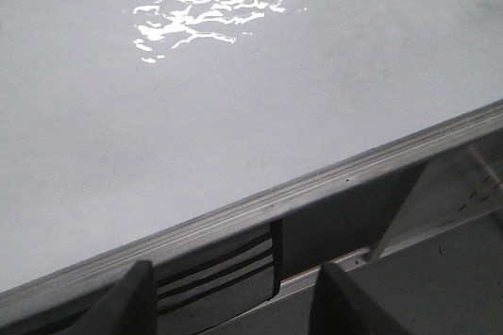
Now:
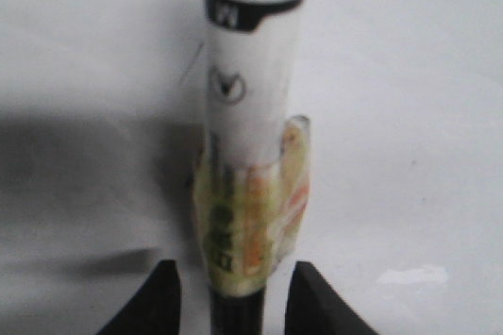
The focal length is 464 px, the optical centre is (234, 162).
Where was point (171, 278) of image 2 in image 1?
on the gripper
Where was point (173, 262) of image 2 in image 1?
on the gripper
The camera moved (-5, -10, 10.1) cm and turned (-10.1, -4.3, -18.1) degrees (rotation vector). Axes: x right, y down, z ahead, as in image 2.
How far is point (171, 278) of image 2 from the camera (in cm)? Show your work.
Match in image 1: it moves with the camera, so can't triangulate
Depth ≈ 10.5 cm
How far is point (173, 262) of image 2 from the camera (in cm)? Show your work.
Match in image 1: it moves with the camera, so can't triangulate
Depth ≈ 11.1 cm
